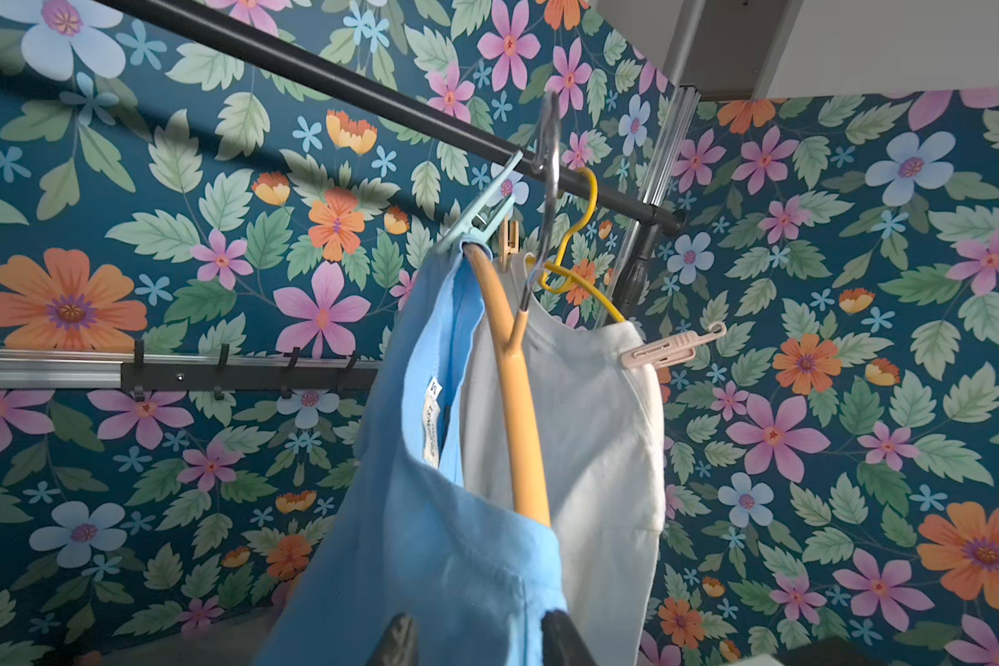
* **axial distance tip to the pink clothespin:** 257 millimeters
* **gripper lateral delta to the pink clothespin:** Right: 146 millimeters
